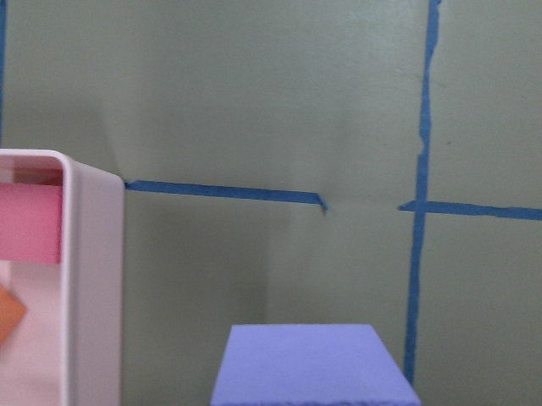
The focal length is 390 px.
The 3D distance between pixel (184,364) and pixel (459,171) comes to 301 mm.
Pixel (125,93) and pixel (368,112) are 223 mm apart.
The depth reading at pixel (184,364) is 360 mm.
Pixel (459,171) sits 341 mm from the camera.
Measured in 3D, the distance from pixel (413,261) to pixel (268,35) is 239 mm.
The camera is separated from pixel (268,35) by 353 mm.
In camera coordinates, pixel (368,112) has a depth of 346 mm.
